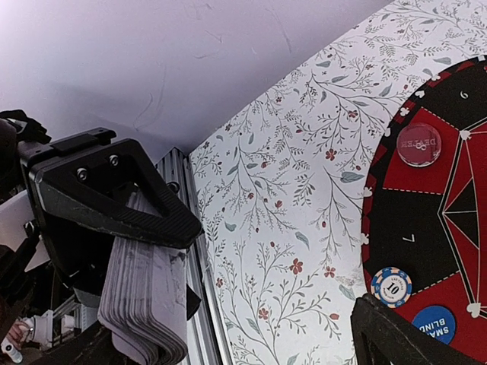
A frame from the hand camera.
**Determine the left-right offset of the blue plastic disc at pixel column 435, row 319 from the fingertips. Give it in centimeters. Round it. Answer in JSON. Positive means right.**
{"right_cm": 19}

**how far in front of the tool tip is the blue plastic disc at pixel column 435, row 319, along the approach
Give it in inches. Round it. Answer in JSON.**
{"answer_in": 2}

